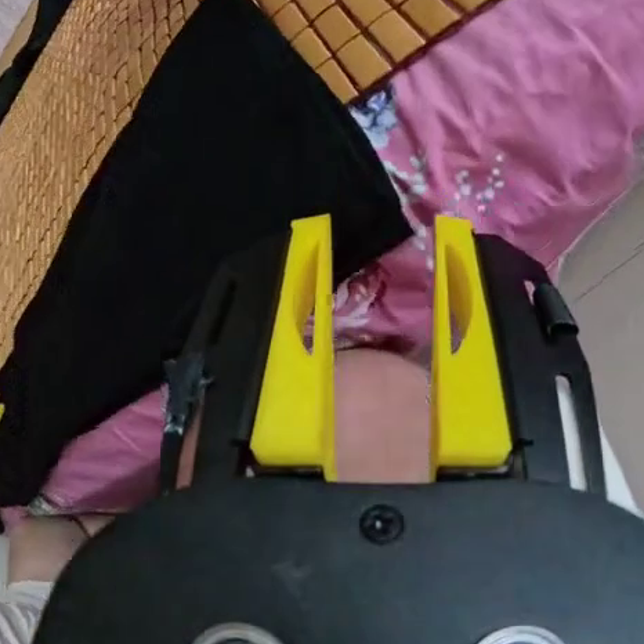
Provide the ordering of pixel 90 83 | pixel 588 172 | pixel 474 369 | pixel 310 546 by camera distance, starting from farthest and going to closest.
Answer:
pixel 90 83, pixel 588 172, pixel 474 369, pixel 310 546

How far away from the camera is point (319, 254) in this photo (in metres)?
0.101

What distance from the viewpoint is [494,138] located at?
0.521 feet

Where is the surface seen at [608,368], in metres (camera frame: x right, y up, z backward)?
(0.462, -0.102, -0.535)

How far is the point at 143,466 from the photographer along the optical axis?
36.8 centimetres

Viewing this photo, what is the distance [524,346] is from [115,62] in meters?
0.537

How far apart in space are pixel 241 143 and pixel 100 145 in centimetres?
24.3

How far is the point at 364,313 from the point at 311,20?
0.651 feet

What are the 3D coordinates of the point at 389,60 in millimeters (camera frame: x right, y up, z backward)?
(34, 143, -178)

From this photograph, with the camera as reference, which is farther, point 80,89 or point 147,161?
point 80,89

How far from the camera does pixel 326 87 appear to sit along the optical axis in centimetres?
19.8

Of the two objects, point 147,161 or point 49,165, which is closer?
point 147,161

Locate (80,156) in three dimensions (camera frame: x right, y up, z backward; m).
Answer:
(-0.302, 0.178, -0.399)

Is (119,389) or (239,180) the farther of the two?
(119,389)

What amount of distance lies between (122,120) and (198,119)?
147 mm

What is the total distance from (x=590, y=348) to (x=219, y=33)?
67.7cm

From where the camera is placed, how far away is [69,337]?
0.366m

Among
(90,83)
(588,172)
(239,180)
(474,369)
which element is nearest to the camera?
(474,369)

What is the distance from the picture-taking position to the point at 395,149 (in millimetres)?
182

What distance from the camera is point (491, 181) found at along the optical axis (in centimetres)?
17.1

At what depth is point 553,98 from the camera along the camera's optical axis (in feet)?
0.466

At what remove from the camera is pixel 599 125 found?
5.70 inches

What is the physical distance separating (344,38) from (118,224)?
0.247 metres
